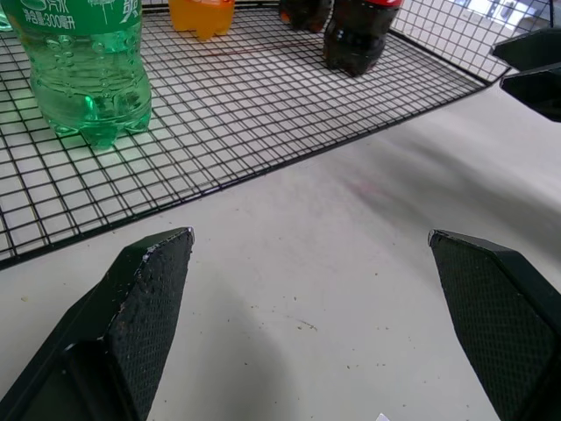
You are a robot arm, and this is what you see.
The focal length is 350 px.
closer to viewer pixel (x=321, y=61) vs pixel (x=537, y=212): pixel (x=537, y=212)
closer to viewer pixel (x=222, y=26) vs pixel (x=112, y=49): pixel (x=112, y=49)
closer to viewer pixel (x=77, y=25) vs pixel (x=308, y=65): pixel (x=77, y=25)
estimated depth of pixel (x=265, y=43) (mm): 347
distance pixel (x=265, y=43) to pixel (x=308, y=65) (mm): 53
